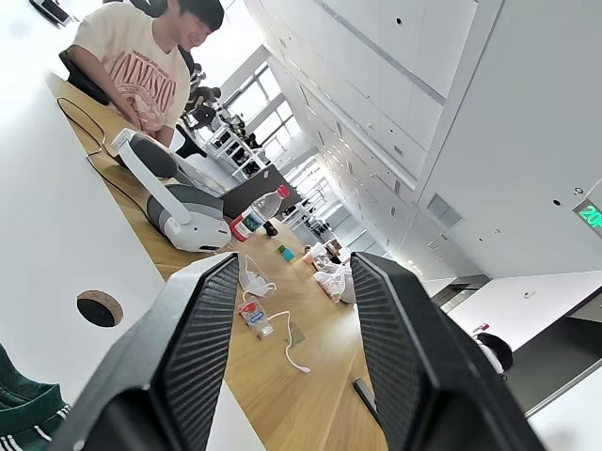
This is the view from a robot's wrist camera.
Work out how far point [365, 331] is from the camera's viewpoint.
1. 26 cm
2. 9 cm
3. 15 cm

2

camera to point [181, 75] longer than camera to point [245, 242]?
1. Yes
2. No

1

So is point [42, 222] further from the camera than 80 cm, would you say?
1. No
2. Yes

1

